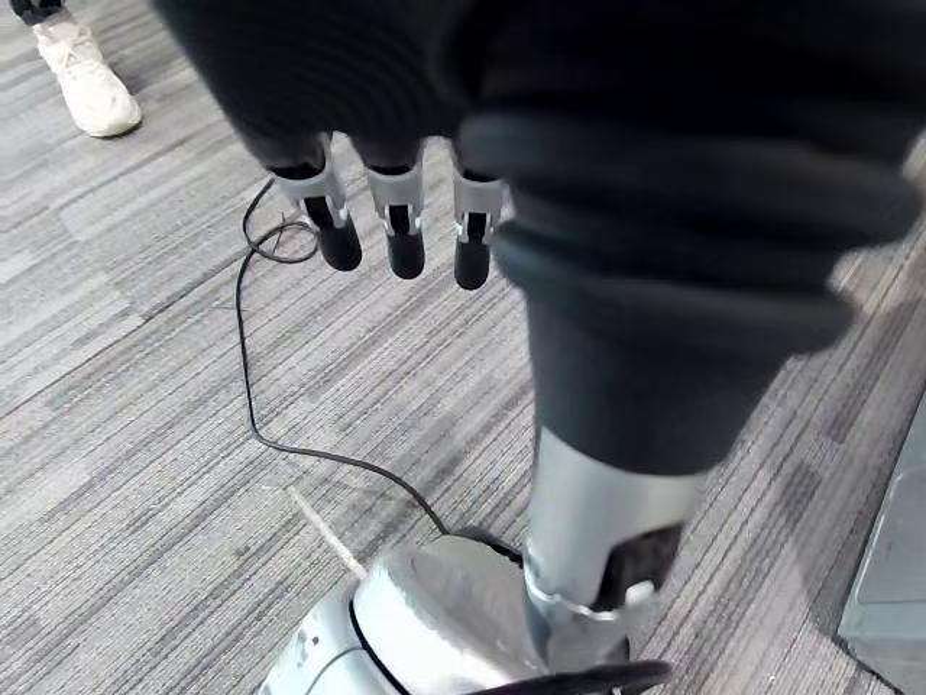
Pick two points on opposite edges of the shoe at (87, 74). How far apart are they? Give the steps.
True size ≈ 8.3 cm
Opposite edges: (62, 92), (104, 63)
Size in the image = sqrt((104 - 62)^2 + (92 - 63)^2) = 51 px
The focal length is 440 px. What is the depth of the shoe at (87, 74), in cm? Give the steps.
Distance from the camera = focal length * true size / size in the image = 440 * 8.3 / 51 = 71.6 cm
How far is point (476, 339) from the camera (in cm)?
55.2
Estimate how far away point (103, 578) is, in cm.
42.2
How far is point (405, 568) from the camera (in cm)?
21.9
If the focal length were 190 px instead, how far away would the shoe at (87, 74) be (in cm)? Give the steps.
Distance from the camera = focal length * true size / size in the image = 190 * 8.3 / 51 = 30.9 cm
